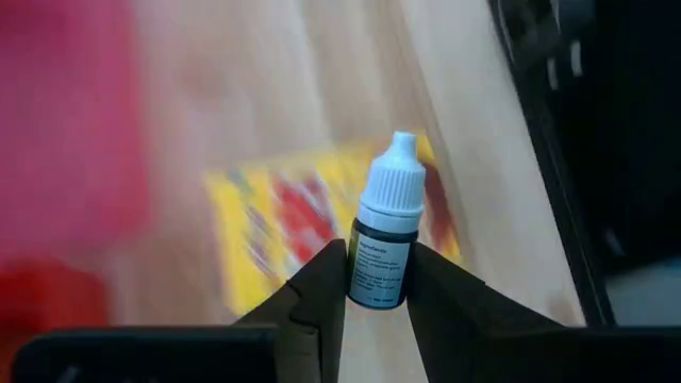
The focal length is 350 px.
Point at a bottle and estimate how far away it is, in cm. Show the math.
Position in the image: (384, 234)
Opposite edges: (368, 308), (405, 133)
Size in the image = √((405 − 368)² + (308 − 133)²) = 179 px
Real size ≈ 4.9 cm
Distance = focal length × real size / size in the image = 350 × 4.9 / 179 = 9.6 cm
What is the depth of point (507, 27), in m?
0.239
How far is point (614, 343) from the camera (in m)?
0.035
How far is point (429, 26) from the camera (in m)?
0.248
